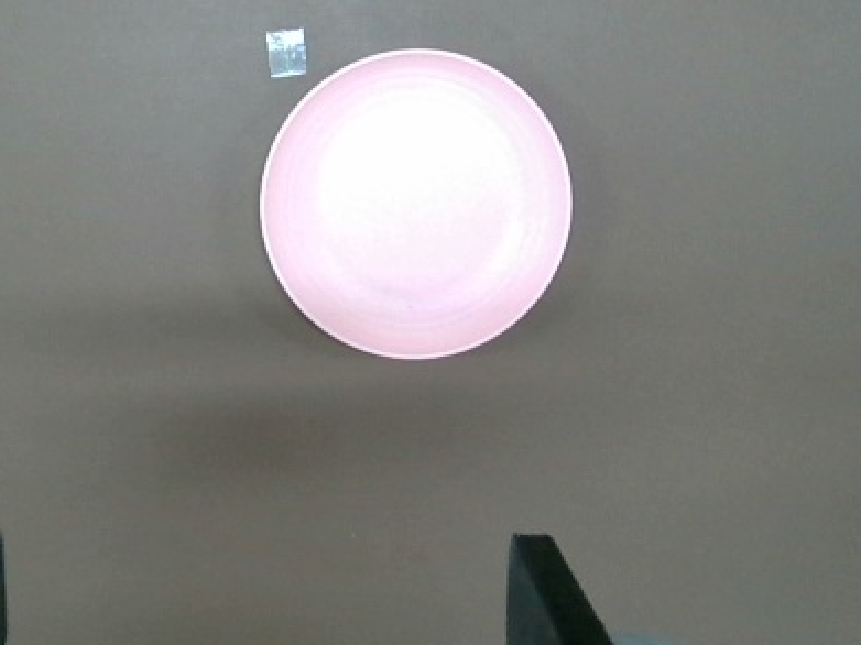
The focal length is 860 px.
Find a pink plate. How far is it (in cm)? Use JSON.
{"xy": [417, 177], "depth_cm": 55.4}
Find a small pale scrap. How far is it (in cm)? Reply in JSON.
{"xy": [285, 42], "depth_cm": 55.5}
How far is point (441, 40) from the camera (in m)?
0.555
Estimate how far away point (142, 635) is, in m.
0.601
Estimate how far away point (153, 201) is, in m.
0.566
